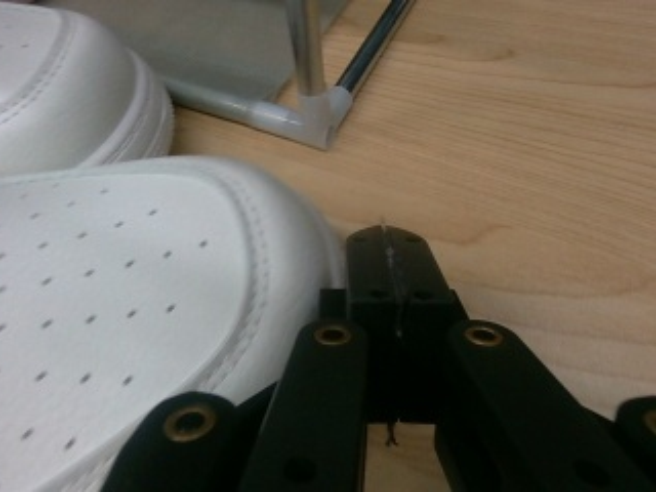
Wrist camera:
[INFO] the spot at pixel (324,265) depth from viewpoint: 3.6 in
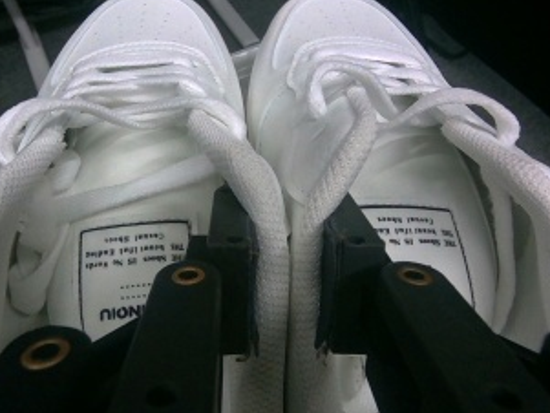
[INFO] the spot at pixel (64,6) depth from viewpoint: 58.2 in
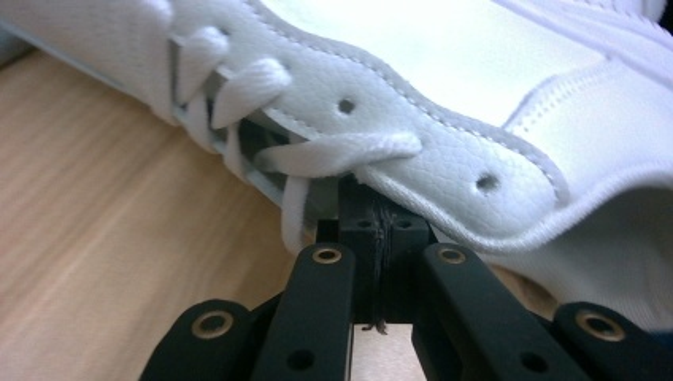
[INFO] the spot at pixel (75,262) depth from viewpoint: 4.6 in
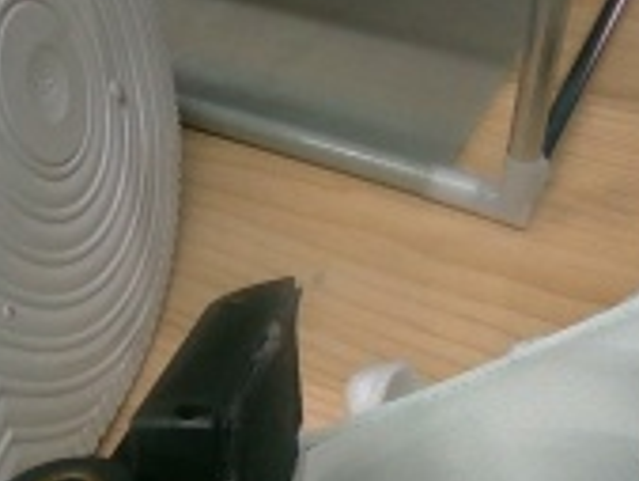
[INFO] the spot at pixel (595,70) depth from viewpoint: 12.6 in
